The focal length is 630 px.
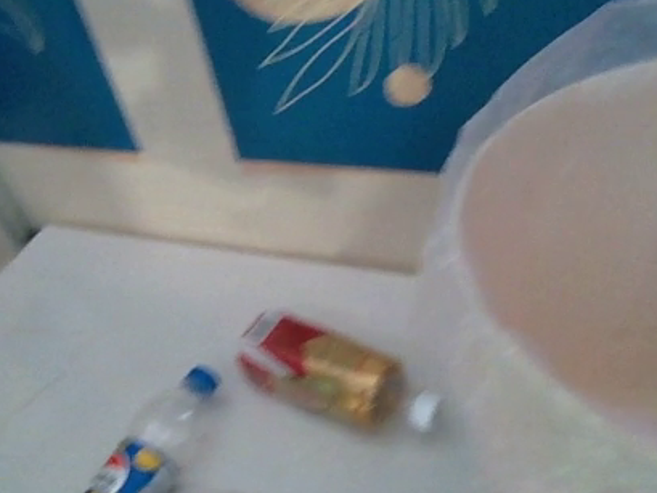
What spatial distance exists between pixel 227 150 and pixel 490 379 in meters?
0.49

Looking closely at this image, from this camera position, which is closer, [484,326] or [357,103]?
[484,326]

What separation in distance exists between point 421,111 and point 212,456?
0.35 metres

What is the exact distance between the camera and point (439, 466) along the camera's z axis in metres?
0.51

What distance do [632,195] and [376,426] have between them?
26.8 cm

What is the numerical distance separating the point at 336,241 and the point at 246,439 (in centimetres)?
24.1

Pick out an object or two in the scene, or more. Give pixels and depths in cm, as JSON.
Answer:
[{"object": "bin", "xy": [614, 285], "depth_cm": 42.4}]

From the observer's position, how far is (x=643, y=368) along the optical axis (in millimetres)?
463

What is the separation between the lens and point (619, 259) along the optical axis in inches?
16.21

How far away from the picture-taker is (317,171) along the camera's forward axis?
25.09 inches

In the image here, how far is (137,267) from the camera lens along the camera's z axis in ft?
2.51

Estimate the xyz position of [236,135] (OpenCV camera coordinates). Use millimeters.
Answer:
(-93, -111, 644)

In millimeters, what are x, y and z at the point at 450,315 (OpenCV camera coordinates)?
(47, 27, 245)

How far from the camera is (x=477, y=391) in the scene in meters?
0.23

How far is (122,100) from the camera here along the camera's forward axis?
2.188ft

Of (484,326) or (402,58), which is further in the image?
(402,58)

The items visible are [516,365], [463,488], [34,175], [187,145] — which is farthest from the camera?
[34,175]

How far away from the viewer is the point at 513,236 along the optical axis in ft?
1.18
